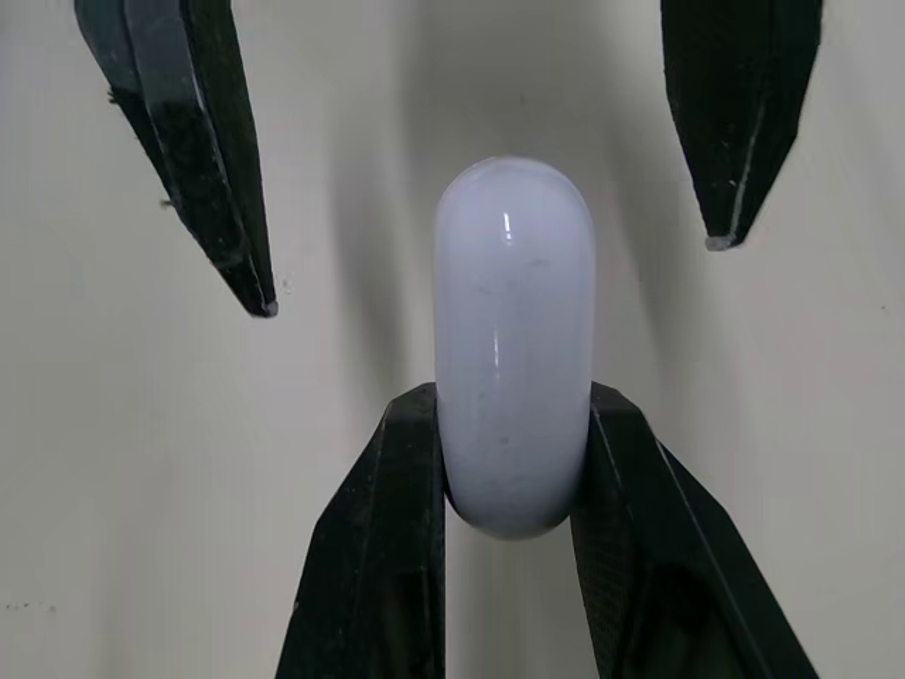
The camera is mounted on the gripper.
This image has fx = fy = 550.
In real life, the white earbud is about 5.0 cm long.
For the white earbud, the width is 2.0 cm.
